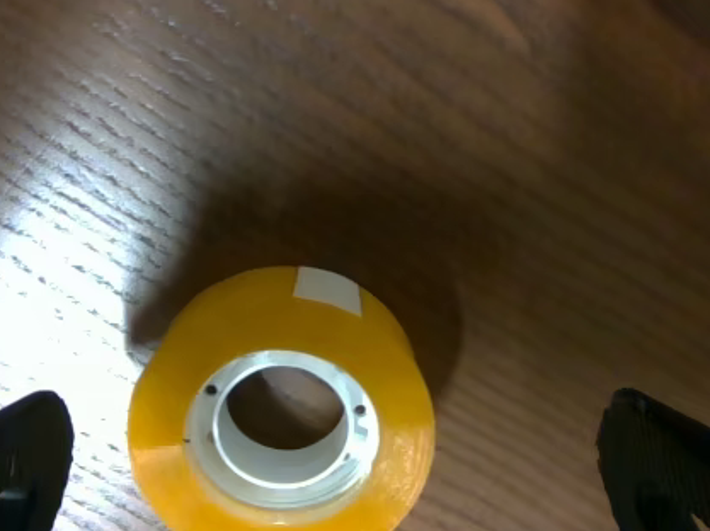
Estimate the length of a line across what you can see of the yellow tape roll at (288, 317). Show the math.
True size ≈ 5.2 cm
Opposite edges: (131, 404), (429, 404)
Size in the image = 429 − 131 = 298 px
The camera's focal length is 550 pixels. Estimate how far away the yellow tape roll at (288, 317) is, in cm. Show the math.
Depth = focal length × true size / size in the image = 550 × 5.2 / 298 = 9.6 cm
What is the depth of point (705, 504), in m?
0.067
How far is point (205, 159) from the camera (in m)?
0.106
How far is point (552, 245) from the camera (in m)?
0.112
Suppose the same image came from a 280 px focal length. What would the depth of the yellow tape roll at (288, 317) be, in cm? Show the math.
Depth = focal length × true size / size in the image = 280 × 5.2 / 298 = 4.9 cm
